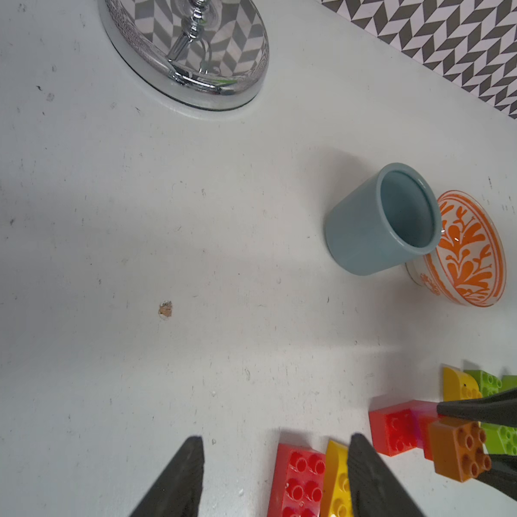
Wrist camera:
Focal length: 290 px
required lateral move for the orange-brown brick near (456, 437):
Right.
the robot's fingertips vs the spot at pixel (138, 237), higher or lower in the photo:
Lower.
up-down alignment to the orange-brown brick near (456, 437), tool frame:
Down 10 centimeters.
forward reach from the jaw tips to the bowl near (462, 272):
24 centimeters.
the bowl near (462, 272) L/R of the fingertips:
Right.
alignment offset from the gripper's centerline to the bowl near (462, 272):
Right 23 centimeters, down 6 centimeters.
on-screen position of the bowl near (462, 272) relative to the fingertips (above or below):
Above.
